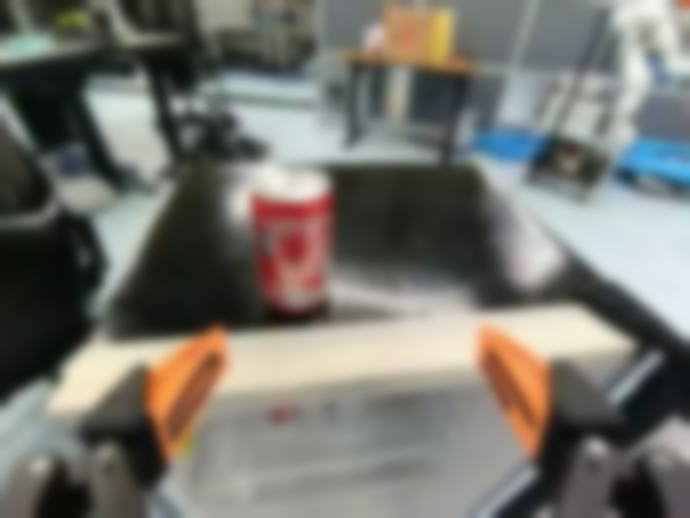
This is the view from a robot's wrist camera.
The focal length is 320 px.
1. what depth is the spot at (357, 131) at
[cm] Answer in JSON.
{"answer_cm": 328.4}
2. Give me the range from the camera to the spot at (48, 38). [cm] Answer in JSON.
{"answer_cm": 168.9}
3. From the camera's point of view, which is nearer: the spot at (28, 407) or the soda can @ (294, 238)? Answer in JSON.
{"answer": "soda can @ (294, 238)"}
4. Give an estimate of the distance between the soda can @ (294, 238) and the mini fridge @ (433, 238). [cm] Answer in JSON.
{"answer_cm": 20.0}
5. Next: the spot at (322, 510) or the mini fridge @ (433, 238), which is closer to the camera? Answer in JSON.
{"answer": "mini fridge @ (433, 238)"}
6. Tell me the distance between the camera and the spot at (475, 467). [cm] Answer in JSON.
{"answer_cm": 52.6}
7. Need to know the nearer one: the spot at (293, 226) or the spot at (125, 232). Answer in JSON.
{"answer": "spot at (293, 226)"}
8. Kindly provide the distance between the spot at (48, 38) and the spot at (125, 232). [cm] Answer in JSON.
{"answer_cm": 110.3}
